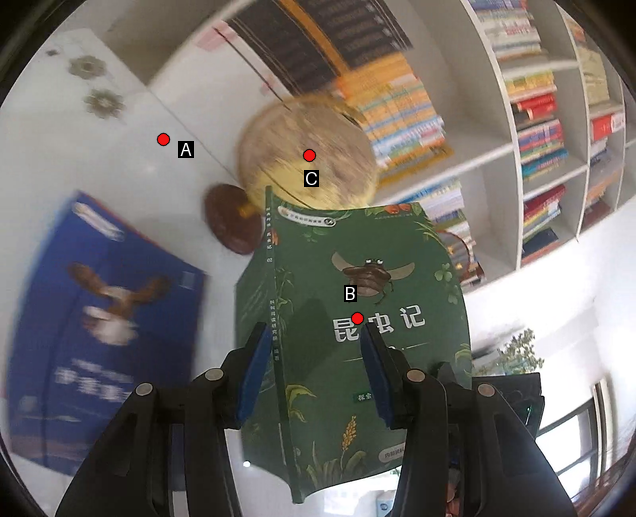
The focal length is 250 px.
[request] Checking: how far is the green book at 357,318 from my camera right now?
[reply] It's about 17.0 cm away.
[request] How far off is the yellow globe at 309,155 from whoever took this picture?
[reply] Close to 25.0 cm.
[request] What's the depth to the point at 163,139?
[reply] The camera is 30.8 cm from the point at 163,139.
